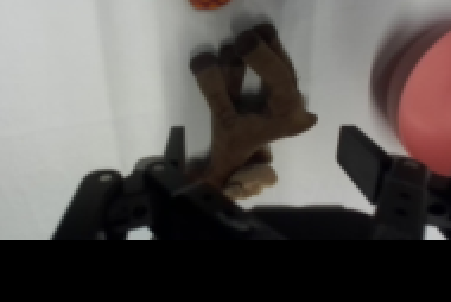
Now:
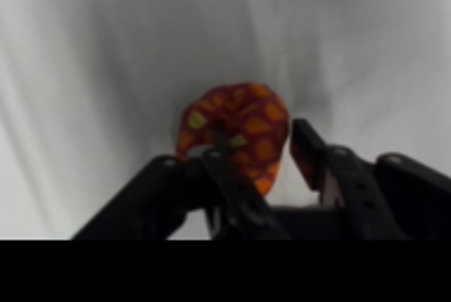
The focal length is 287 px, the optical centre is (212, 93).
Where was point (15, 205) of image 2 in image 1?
out of view
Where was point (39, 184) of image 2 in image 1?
out of view
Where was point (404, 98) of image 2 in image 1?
out of view
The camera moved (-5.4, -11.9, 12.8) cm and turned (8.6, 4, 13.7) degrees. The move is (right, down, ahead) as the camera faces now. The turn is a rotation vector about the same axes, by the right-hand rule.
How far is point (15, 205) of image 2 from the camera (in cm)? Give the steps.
Match in image 1: out of view, so can't triangulate
Depth: about 18.3 cm
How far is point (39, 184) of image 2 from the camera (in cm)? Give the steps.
Match in image 1: out of view, so can't triangulate
Depth: about 18.2 cm
